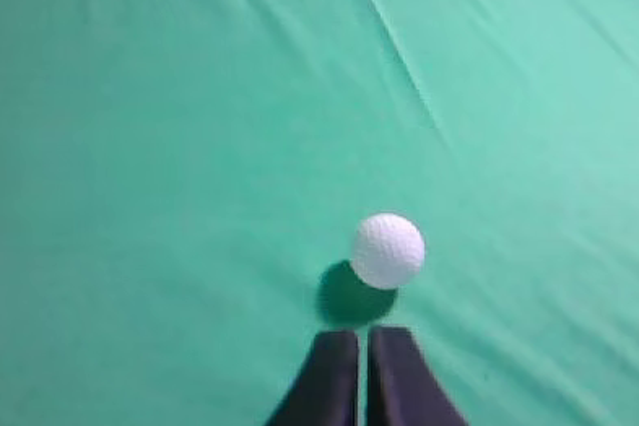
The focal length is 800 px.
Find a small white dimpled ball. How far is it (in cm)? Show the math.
Pixel: (389, 254)
Endpoints: (379, 289), (398, 214)
Span in the image = √((398 − 379)² + (289 − 214)²) = 77 px
Actual span ≈ 3.9 cm
Distance = focal length × actual span / span in the image = 800 × 3.9 / 77 = 40.5 cm
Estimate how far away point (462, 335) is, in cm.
41.9
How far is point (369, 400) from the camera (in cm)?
10.3
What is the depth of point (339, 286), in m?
0.420
